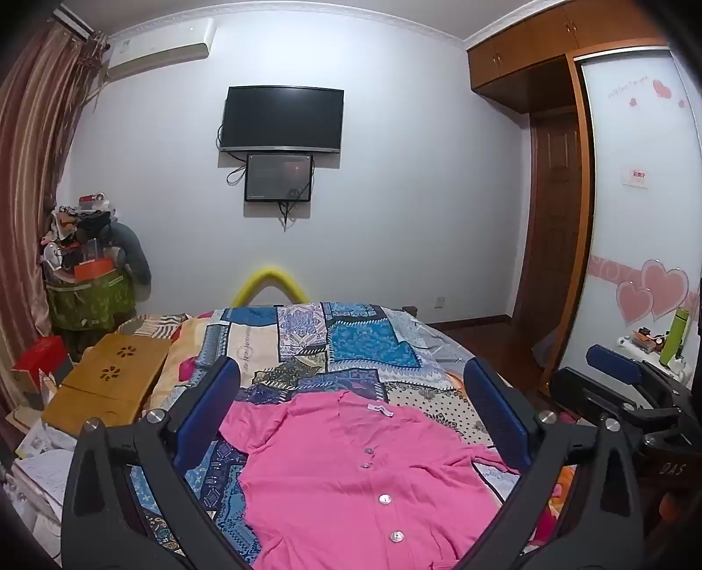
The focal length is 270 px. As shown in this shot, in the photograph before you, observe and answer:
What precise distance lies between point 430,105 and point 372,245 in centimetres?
116.0

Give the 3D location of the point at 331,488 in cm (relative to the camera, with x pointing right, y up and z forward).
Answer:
(-2.7, -26.1, 26.9)

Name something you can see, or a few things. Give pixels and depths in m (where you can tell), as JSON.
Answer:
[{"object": "TV", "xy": [283, 119], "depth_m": 1.359}, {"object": "wardrobe", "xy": [636, 197]}, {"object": "patchwork quilt", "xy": [347, 347], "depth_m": 0.777}, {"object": "pink button-up shirt", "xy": [351, 474], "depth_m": 0.295}, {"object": "curtain", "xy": [31, 176]}, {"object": "wooden lap table", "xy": [110, 386]}]

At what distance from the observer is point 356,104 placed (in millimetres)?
1497

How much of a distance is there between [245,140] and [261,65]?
0.581m

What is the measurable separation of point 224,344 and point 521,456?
845 mm

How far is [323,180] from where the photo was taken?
1596mm

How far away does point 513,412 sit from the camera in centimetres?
7.4

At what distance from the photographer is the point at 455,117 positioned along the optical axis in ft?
5.523

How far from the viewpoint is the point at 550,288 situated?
1.783 meters

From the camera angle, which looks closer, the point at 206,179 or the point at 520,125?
the point at 206,179

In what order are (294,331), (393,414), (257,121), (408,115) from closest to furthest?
(393,414) → (294,331) → (257,121) → (408,115)

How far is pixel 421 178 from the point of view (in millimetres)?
1757

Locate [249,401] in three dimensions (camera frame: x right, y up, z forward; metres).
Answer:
(-0.220, -0.256, 0.511)

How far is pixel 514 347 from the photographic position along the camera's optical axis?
1.867 m

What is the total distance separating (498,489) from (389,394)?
0.316m

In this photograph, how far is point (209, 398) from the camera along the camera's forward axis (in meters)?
0.088

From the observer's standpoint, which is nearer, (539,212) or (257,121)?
(257,121)
